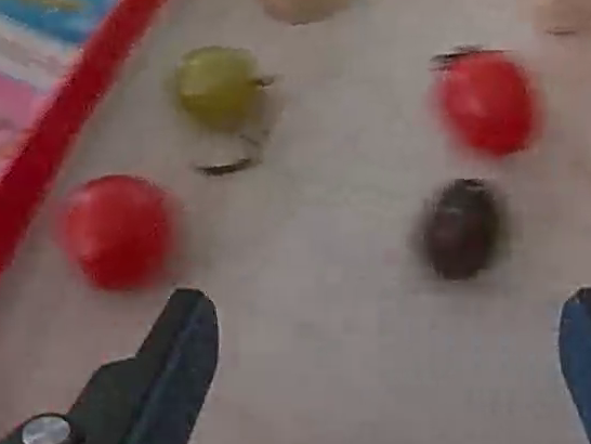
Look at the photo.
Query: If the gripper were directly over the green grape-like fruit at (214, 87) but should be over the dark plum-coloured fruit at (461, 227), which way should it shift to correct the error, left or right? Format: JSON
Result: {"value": "right"}
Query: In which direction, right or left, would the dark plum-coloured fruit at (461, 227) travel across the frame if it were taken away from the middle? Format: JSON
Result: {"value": "right"}
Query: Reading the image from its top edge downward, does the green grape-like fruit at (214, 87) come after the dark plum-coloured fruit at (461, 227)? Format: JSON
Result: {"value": "no"}
